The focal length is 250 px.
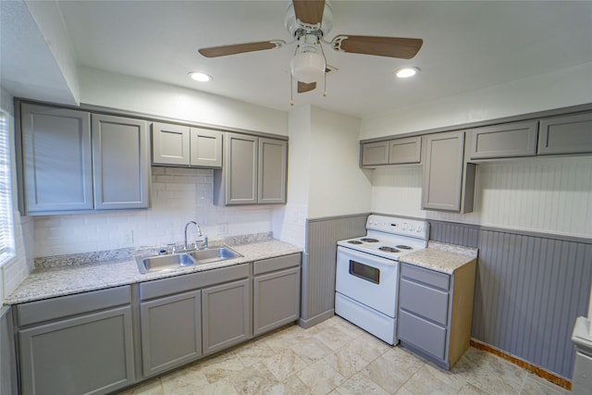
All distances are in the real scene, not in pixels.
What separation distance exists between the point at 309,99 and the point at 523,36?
169cm

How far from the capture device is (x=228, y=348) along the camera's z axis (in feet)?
8.12

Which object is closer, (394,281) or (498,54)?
(498,54)

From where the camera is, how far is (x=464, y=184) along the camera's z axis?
2395 millimetres

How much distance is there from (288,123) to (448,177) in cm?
188

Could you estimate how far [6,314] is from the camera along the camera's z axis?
57.9 inches

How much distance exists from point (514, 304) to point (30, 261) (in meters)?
4.18

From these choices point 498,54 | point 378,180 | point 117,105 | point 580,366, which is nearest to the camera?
point 580,366

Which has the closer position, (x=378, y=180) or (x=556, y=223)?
(x=556, y=223)

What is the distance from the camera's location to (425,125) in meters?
2.71

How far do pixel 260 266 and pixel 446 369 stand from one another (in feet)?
6.41

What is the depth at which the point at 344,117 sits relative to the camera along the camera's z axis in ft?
10.3

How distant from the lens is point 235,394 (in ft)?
6.39

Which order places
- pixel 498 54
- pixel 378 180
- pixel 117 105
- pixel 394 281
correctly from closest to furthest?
pixel 498 54, pixel 117 105, pixel 394 281, pixel 378 180

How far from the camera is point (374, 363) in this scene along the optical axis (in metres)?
2.34

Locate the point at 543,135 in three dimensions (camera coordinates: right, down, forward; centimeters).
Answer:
(196, -49, 197)

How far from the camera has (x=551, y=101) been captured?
1948mm

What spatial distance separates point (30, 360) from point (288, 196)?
242cm

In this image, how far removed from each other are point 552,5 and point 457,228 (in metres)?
2.00

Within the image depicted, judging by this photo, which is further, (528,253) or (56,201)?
(528,253)

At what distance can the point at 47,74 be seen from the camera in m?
1.40

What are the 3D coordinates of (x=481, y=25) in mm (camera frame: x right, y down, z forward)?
(1034, -959, 1384)

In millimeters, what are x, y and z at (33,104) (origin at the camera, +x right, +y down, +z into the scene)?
(-1855, -654, 1757)
